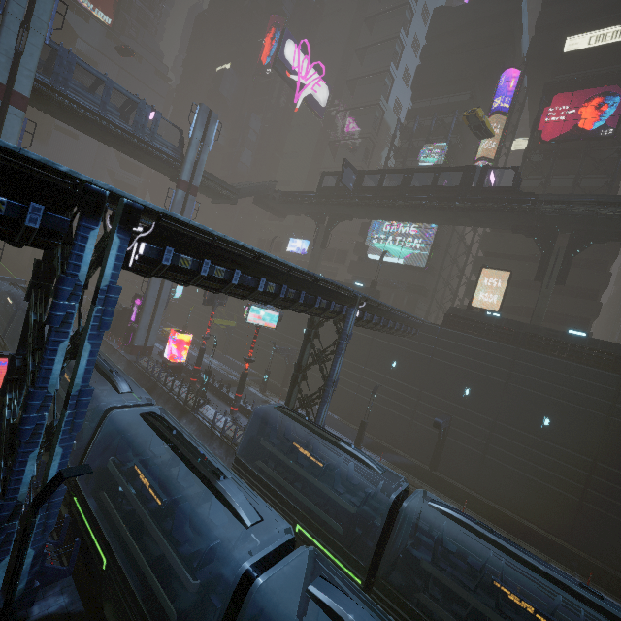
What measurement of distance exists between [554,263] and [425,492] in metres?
20.9

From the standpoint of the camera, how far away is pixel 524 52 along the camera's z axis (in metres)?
44.1

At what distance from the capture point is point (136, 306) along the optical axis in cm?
3525

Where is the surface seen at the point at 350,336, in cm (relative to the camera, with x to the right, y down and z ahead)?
(250, 160, 1928)

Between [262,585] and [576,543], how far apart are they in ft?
84.3

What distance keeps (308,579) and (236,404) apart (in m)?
13.3

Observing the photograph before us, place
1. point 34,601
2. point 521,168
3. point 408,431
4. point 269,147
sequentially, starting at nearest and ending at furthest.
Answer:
point 34,601 → point 408,431 → point 521,168 → point 269,147

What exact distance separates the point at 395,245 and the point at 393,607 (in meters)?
38.8

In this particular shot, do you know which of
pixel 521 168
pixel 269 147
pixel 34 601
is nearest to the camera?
pixel 34 601

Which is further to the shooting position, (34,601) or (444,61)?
(444,61)

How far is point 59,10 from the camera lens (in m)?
73.3

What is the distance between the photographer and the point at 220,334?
46312 mm

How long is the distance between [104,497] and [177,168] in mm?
31891

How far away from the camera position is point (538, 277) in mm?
27469

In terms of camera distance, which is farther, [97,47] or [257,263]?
[97,47]

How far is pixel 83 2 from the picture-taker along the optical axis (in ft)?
234

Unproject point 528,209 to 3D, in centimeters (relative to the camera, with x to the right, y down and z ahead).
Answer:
(1833, -853, 2612)

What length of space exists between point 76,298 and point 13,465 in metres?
4.56

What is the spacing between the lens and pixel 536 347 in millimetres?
24156

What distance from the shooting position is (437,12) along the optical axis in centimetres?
4509

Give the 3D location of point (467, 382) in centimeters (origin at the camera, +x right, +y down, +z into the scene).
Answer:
(1325, 611, 2625)

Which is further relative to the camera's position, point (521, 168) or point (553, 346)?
point (521, 168)

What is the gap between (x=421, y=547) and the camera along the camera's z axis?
11.8 meters
